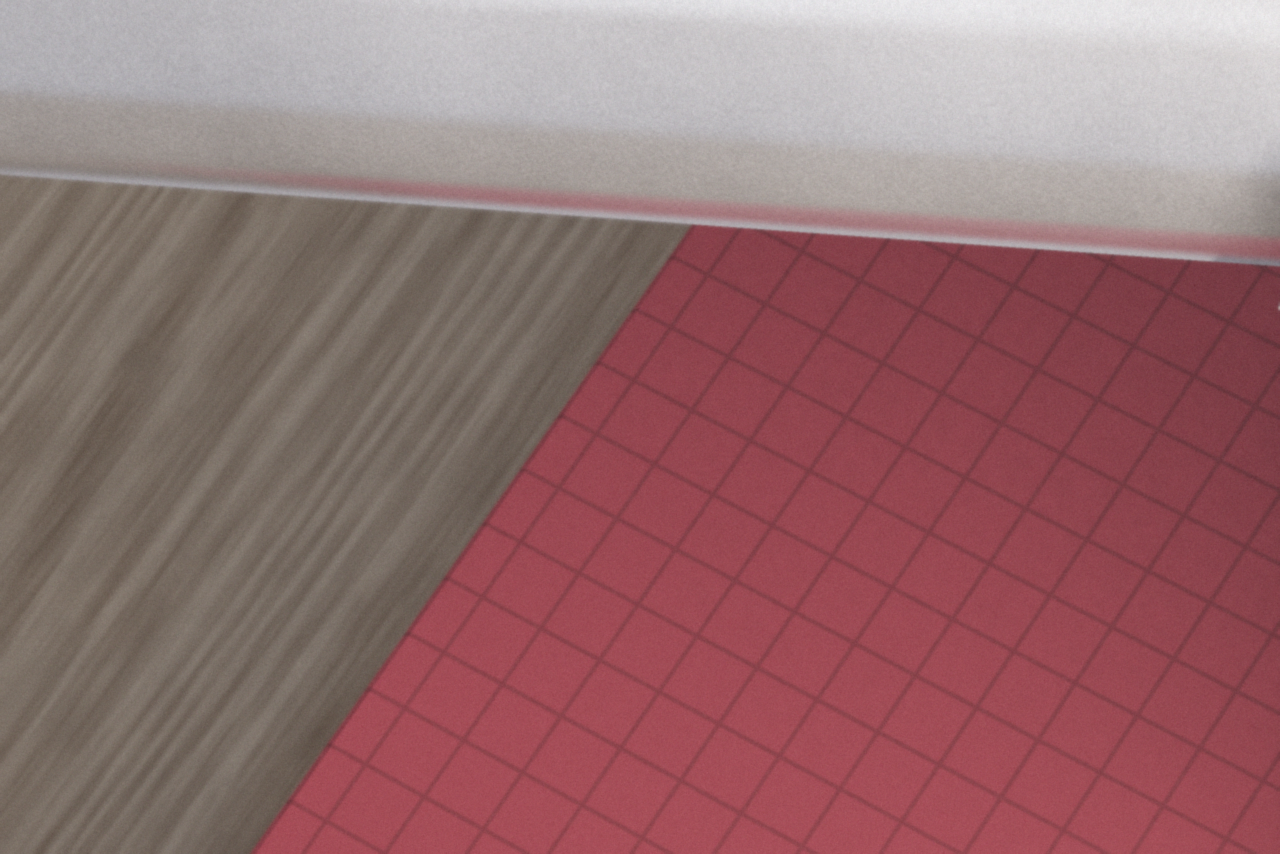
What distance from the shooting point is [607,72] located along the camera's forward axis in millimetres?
880

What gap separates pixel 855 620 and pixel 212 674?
944 millimetres

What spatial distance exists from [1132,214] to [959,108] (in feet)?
0.102

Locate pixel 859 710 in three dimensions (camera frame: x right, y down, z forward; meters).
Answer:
(0.050, 0.065, 1.317)

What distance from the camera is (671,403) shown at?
4.461 feet

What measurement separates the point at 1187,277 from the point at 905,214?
48.2 cm

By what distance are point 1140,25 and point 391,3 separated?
119mm

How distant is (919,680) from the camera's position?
4.327 ft

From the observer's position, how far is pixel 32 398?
91.02 inches

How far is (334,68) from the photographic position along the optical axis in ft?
2.940

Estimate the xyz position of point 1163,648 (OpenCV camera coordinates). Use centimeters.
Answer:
(12.0, 5.1, 131.5)

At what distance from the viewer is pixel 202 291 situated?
232.6 cm

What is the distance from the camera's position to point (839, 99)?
0.869 meters

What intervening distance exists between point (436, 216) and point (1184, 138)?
1487 millimetres

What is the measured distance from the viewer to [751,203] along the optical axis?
894 millimetres

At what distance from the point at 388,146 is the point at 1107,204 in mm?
117

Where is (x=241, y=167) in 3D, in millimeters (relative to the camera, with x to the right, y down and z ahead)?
(-64, -42, 922)

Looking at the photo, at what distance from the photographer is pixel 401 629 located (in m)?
2.244
